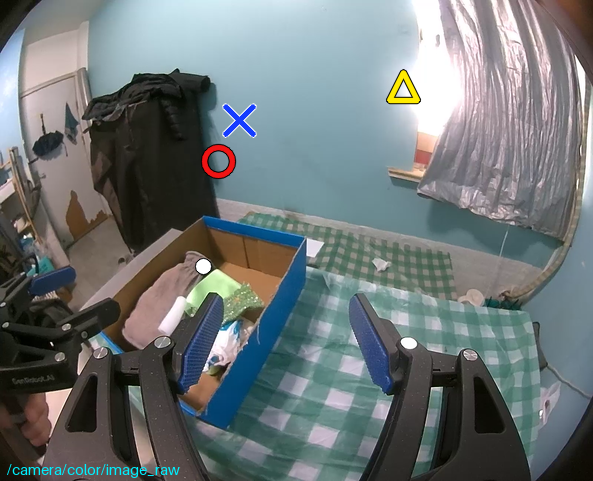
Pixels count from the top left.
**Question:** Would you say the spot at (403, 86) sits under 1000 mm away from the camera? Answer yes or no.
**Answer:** yes

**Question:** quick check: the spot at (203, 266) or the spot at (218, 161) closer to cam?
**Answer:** the spot at (203, 266)

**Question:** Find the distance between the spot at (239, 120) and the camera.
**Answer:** 1049 mm

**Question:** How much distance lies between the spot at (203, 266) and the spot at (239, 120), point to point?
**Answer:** 946 mm

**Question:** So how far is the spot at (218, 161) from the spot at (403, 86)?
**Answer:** 1058 mm

